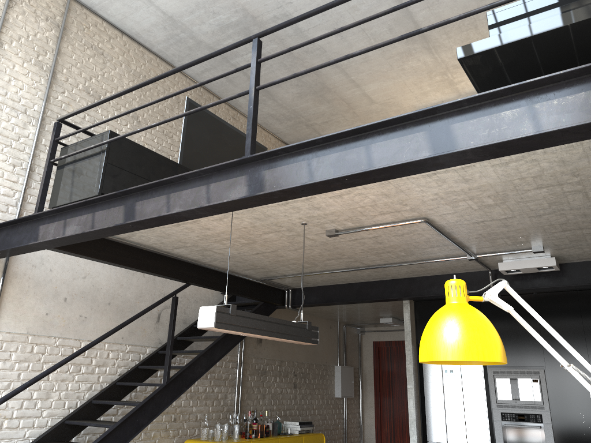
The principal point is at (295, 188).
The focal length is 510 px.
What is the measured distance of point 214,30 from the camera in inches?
241

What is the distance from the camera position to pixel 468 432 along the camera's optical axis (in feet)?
18.7

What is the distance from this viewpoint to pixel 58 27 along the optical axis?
5.42 meters

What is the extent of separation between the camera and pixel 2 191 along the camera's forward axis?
15.1ft

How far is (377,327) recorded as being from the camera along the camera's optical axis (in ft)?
32.3

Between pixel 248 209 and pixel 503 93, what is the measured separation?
193 centimetres

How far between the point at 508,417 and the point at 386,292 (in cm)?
190

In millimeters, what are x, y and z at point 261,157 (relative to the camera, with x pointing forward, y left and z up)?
(2733, 181, 167)

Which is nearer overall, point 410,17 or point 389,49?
point 410,17

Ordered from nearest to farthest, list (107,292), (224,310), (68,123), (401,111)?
(224,310), (68,123), (107,292), (401,111)

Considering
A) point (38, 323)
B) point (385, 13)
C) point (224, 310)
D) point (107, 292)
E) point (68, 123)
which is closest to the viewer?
point (385, 13)

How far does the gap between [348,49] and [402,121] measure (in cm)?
431

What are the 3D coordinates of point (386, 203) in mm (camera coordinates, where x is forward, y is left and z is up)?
(3325, -592, -98)

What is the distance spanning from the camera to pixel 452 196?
10.4 ft

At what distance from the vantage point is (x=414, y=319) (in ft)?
21.2

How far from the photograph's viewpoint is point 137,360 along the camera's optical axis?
216 inches

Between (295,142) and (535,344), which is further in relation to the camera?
(295,142)

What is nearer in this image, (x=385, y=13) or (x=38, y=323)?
(x=385, y=13)

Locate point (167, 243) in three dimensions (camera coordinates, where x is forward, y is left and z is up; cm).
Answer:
(443, 111, -48)

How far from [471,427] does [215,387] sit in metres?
3.06

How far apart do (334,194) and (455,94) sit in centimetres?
478

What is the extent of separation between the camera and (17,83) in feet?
16.1

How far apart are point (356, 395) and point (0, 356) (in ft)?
21.8
